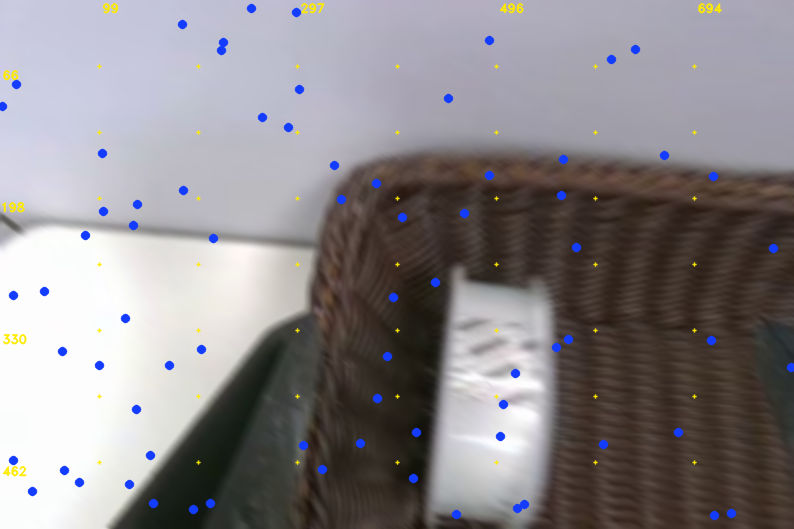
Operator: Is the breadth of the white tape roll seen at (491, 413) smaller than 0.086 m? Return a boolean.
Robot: True
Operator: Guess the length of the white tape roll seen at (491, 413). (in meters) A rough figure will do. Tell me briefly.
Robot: It comes to about 0.09 m.
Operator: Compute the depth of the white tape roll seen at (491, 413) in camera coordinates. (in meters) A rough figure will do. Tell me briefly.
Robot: I'd estimate 0.24 m.
